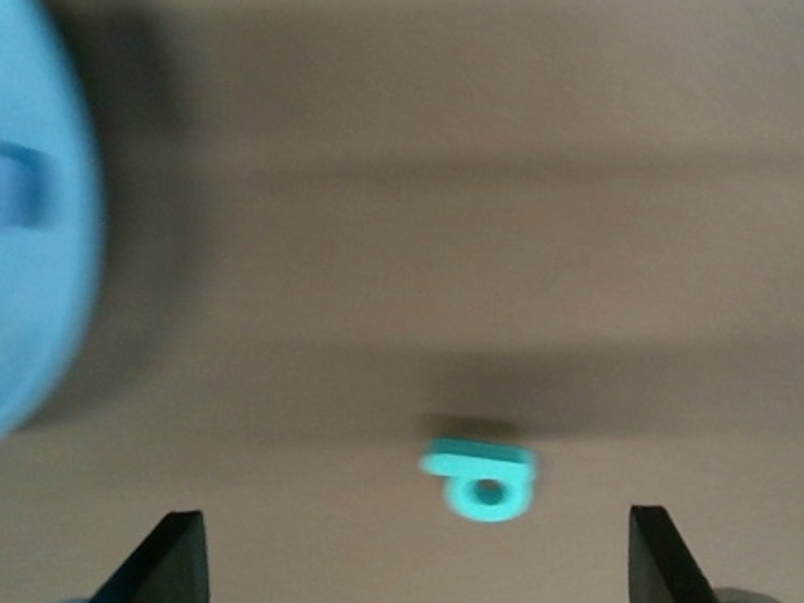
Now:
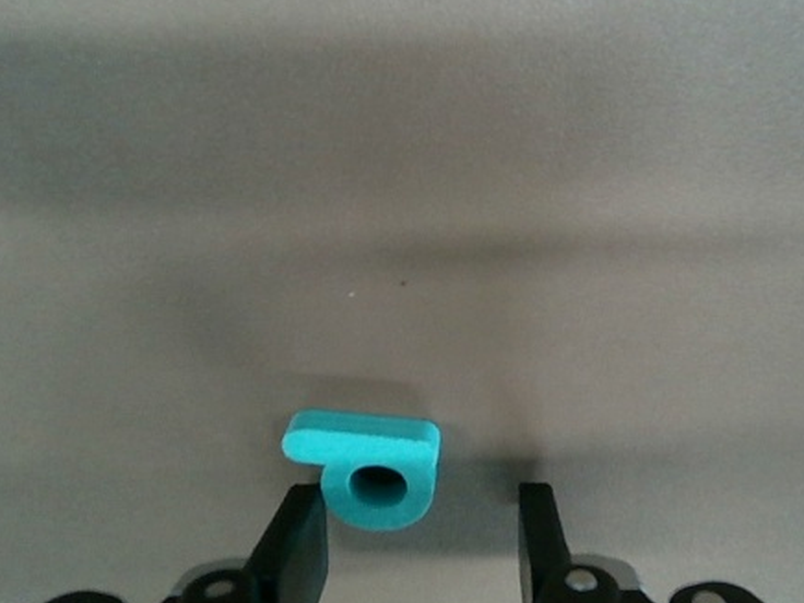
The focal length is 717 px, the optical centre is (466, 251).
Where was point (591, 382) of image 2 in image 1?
[638, 426]
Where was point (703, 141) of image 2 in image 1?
[721, 271]
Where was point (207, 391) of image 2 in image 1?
[370, 424]
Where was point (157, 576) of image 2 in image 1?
[325, 545]
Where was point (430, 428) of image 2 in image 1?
[524, 454]
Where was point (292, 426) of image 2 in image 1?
[429, 451]
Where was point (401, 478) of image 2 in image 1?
[506, 487]
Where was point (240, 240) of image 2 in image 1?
[400, 328]
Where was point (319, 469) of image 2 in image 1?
[449, 479]
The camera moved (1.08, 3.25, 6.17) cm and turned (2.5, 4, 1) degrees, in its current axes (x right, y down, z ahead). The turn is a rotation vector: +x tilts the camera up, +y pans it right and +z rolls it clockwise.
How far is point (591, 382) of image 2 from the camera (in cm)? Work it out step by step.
Same point in image 1: (638, 426)
Lens distortion: small
Without the rotation = (638, 426) rotated by (-2.5, -4, -1) degrees = (591, 454)
Disparity in y = 454 - 382 = 72 px
Pixels from centre = 454 - 251 = 203 px
Depth = (focal length × move down - pixels from centre × move ahead) / disparity = (717 × 3.25 - 203 × 6.17) / 72 = (2330.25 - 1252.51) / 72 = 1077.74 / 72 = 15.0 cm
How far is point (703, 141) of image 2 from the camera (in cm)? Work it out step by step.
Same point in image 1: (721, 271)
Lens distortion: small
Without the rotation = (721, 271) rotated by (-2.5, -4, -1) degrees = (667, 298)
Disparity in y = 298 - 141 = 157 px
Pixels from centre = 298 - 251 = 47 px
Depth = (focal length × move down - pixels from centre × move ahead) / disparity = (717 × 3.25 - 47 × 6.17) / 157 = (2330.25 - 289.99) / 157 = 2040.26 / 157 = 13.0 cm
